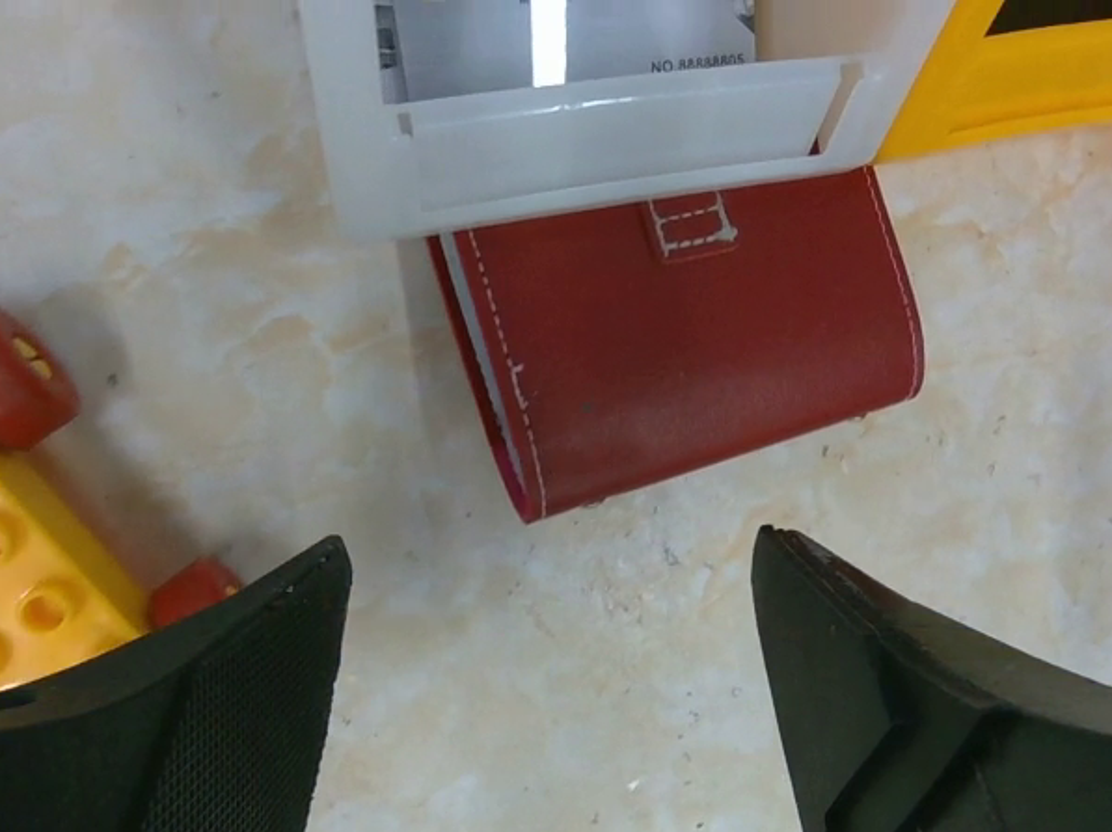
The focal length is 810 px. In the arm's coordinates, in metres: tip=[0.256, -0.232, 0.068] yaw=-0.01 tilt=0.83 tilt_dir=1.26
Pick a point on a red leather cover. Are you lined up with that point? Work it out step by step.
Red leather cover: at (695, 324)
Going straight down, the gripper lands at: (517, 521)
Error right in the picture ≈ 0.038 m
Error up in the picture ≈ 0.043 m
Picture right, in the arm's axes = (cos(yaw), sin(yaw)) = (cos(-0.01), sin(-0.01)) = (1.000, -0.010)
Picture up, in the arm's axes = (-sin(yaw), cos(yaw)) = (0.010, 1.000)
Move = error right × picture right + error up × picture up = 0.038 × (1.000, -0.010) + 0.043 × (0.010, 1.000) = (0.038, 0.043) m
New position = tip + move = (0.256, -0.232) + (0.038, 0.043) = (0.294, -0.189) m
Length of the move = √(0.038² + 0.043²) = 0.057 m
Lined up (within 0.02 m)? 0.057 ≥ 0.02, so no
